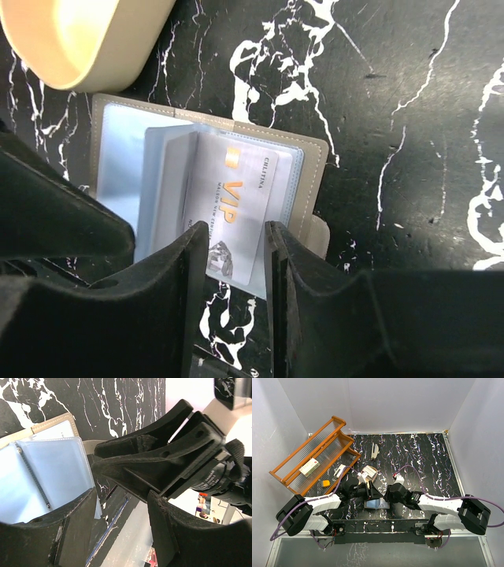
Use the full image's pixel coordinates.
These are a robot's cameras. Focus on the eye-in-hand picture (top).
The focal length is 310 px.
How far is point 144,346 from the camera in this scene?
61mm

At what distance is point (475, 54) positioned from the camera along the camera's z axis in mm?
133

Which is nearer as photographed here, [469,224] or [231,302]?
[469,224]

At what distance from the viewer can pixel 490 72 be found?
0.433 feet

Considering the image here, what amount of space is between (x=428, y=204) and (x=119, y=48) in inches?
7.47

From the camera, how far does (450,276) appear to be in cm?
3.4

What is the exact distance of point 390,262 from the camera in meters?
0.162

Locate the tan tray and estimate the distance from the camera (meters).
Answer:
(78, 39), 0.226 meters

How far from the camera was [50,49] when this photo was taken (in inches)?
8.49

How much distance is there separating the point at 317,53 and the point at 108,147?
13.9 centimetres

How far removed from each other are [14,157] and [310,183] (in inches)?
5.46

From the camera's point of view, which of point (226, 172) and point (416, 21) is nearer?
point (416, 21)

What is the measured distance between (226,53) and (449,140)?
0.129 metres

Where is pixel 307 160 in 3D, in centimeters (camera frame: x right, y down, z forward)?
(3.0, -1.7, 16.7)

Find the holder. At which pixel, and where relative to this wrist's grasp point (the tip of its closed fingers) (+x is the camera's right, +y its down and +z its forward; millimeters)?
[306,157], offset (37, -35, 18)

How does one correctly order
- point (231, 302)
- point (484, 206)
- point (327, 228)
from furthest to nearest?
1. point (231, 302)
2. point (327, 228)
3. point (484, 206)

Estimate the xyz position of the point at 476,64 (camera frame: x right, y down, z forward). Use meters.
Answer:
(0.097, -0.056, 0.134)

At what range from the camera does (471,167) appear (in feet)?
0.460

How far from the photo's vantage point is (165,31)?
0.201m
